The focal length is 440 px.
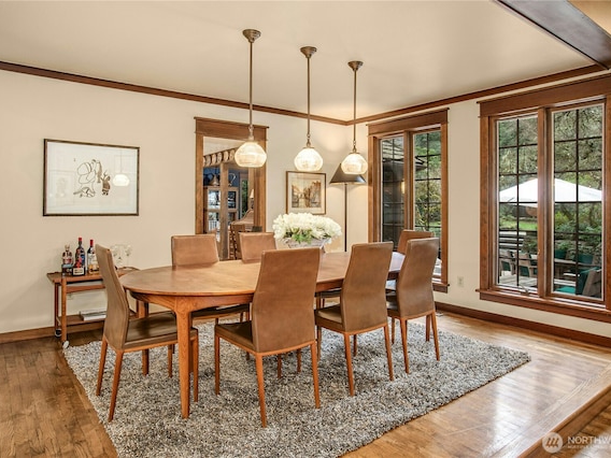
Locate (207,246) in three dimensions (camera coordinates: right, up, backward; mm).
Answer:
(-832, -150, -3658)

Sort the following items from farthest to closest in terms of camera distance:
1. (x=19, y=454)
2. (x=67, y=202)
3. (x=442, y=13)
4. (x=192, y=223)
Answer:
(x=192, y=223) → (x=67, y=202) → (x=442, y=13) → (x=19, y=454)

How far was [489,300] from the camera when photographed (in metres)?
4.66

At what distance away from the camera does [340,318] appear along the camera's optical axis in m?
2.90

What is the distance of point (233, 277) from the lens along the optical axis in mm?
2817

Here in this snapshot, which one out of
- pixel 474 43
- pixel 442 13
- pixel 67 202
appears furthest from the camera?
pixel 67 202

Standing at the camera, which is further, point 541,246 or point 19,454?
point 541,246

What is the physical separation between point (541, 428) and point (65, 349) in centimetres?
347

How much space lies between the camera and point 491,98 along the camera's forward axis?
4583 mm

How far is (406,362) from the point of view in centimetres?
307

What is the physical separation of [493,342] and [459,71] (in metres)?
2.45

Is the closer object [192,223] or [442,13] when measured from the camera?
[442,13]

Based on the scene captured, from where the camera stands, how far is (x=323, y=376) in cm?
300

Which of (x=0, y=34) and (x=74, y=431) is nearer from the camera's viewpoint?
(x=74, y=431)

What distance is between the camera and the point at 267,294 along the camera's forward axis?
2402 millimetres

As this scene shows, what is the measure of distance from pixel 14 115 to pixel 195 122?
5.49 ft

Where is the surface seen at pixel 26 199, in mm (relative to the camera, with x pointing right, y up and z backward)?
(-2486, 263, -3824)

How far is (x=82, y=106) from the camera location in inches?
160

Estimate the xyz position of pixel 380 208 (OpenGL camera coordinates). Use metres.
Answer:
(1.01, 0.28, -5.90)

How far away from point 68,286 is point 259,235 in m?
1.76

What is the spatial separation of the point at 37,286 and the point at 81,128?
4.98ft

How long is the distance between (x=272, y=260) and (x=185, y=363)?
75 cm

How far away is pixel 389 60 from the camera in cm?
368
